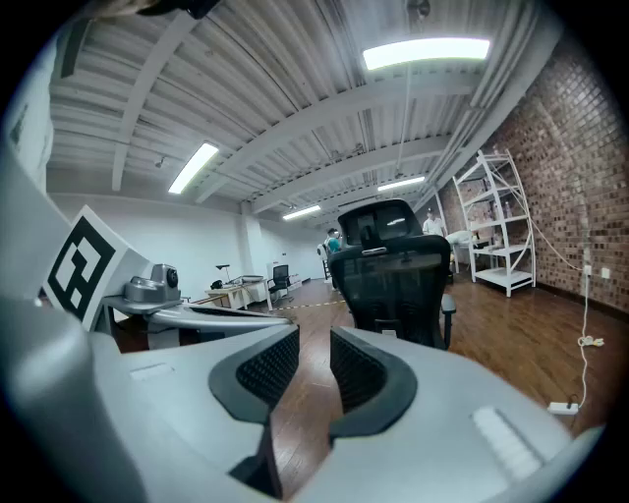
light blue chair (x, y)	No light blue chair visible
